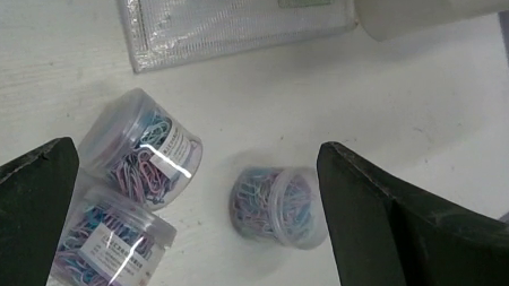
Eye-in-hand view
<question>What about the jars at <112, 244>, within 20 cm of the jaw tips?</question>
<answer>Yes</answer>
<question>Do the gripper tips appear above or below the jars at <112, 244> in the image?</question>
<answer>Above</answer>
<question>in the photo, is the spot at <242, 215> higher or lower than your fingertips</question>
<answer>Lower</answer>
